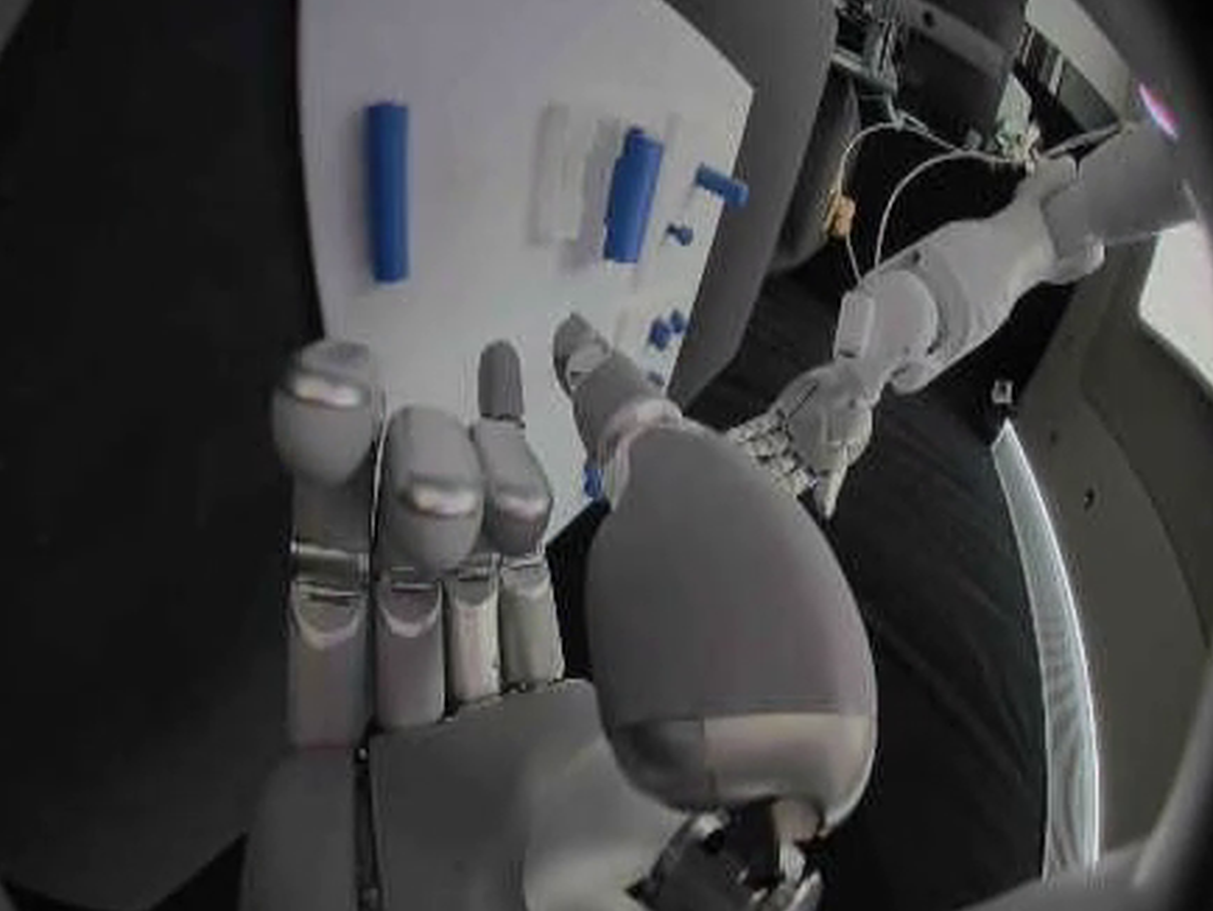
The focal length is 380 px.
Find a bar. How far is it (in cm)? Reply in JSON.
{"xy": [387, 194], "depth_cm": 10.4}
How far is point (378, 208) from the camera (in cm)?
10.6
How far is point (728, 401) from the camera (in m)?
1.36
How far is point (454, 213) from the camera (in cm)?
14.3
